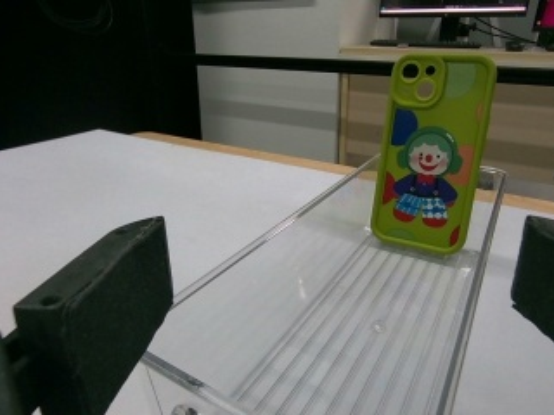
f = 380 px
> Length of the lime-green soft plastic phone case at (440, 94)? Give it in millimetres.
Roughly 146 mm.
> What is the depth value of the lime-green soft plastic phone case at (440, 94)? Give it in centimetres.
Estimated at 28.0 cm.
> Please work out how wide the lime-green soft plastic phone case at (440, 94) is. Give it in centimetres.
Looks like 7.4 cm.
